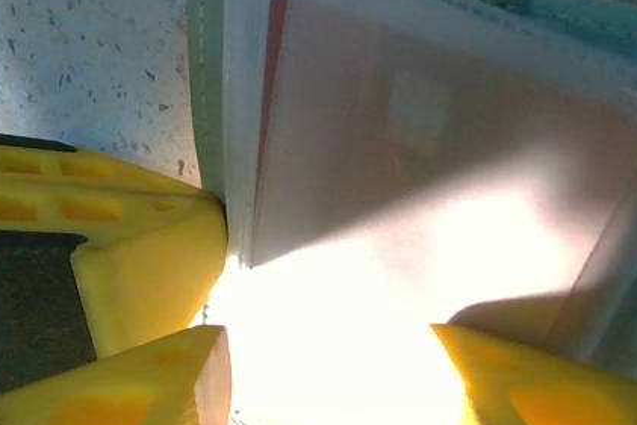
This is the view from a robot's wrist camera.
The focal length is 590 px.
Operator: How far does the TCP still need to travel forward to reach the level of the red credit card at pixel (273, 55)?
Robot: 22mm
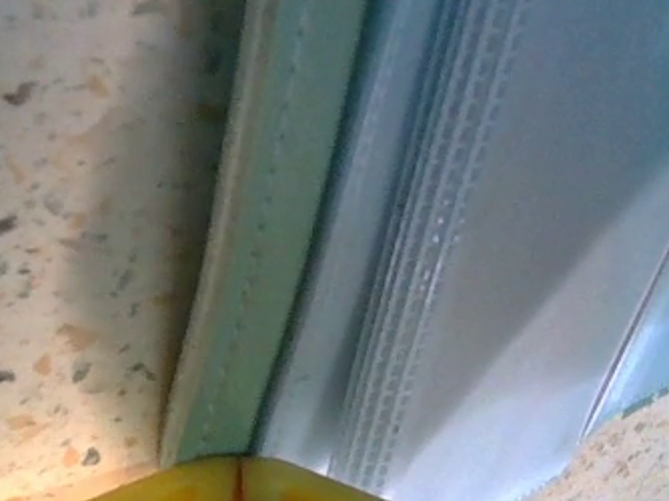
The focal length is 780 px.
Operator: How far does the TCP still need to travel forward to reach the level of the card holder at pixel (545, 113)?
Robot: 6mm
